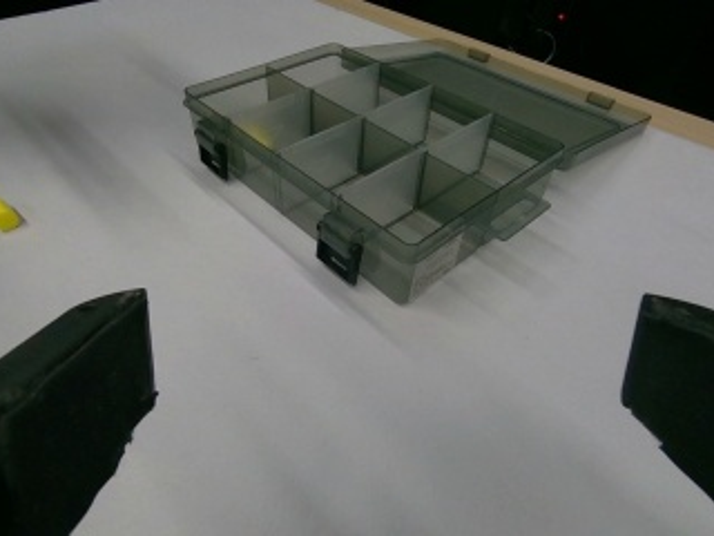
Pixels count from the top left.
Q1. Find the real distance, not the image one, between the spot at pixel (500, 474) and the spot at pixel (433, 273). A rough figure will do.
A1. 96 mm

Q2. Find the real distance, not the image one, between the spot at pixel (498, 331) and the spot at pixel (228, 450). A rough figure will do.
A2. 130 mm

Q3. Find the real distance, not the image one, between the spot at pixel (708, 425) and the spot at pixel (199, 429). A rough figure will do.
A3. 166 mm

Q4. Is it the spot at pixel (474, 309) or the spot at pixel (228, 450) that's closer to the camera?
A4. the spot at pixel (228, 450)

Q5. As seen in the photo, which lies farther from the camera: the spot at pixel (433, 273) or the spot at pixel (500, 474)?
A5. the spot at pixel (433, 273)

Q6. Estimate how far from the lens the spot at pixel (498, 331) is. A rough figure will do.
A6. 229 mm

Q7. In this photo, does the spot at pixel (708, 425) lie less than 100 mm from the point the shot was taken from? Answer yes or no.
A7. yes

